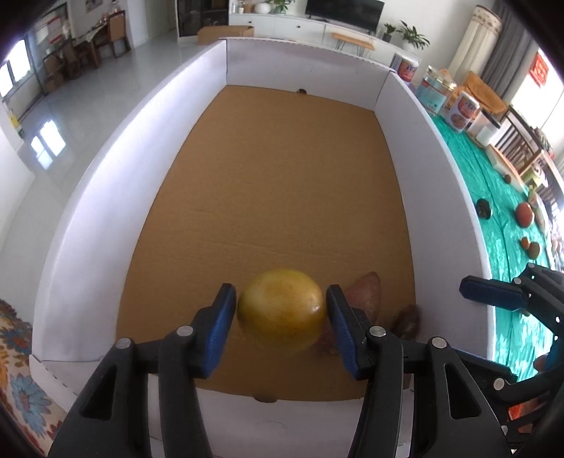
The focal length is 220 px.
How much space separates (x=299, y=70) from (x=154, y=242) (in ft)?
1.091

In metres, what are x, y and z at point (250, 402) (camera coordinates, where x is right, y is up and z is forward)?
(-0.023, -0.131, 0.130)

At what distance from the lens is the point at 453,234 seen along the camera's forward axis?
0.144m

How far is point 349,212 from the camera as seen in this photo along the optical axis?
0.721 feet

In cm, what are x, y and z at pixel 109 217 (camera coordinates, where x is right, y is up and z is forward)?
(-12.8, 1.2, 12.7)

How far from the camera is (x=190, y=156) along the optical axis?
0.748 feet

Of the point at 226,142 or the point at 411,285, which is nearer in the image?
the point at 411,285

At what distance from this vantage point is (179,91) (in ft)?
0.589

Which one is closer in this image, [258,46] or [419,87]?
[258,46]

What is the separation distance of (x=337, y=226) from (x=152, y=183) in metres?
0.191

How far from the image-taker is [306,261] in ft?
0.623

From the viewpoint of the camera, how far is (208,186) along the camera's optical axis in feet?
0.697

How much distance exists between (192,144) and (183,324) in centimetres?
20.4

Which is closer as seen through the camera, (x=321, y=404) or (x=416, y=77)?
(x=321, y=404)

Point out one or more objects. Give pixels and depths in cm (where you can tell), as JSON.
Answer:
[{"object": "yellow-green citrus fruit", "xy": [280, 309], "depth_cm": 7.6}, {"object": "white-walled cardboard box", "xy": [87, 228]}]

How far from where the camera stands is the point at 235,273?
17.8 cm

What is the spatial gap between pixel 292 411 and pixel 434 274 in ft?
0.562

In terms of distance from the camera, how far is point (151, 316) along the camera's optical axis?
0.150 m
